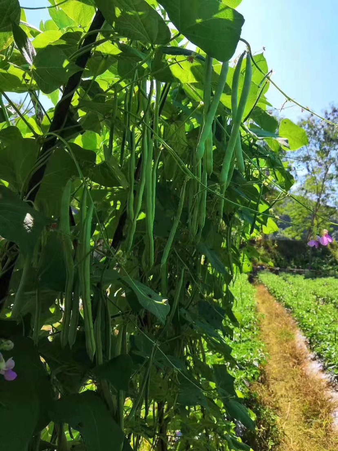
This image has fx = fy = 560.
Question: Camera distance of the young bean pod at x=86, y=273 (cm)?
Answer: 60.8

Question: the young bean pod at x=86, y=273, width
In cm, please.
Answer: 1.0

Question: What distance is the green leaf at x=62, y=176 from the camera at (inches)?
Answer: 26.5

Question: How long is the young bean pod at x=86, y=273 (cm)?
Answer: 18.9

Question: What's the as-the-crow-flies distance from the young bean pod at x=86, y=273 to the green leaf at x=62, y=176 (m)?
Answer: 0.134

